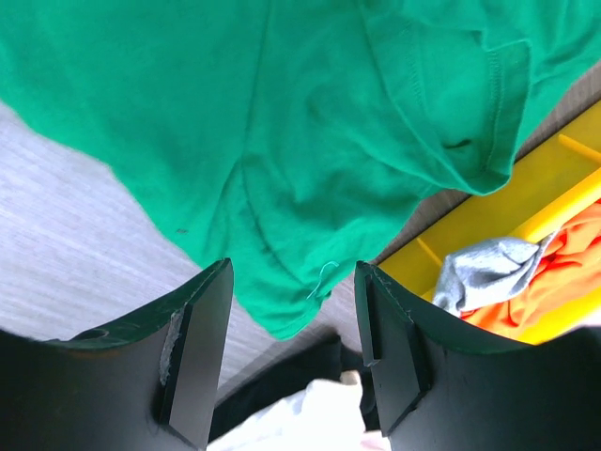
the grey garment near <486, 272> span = 7 cm
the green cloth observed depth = 18 cm
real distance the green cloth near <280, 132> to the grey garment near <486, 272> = 15 cm
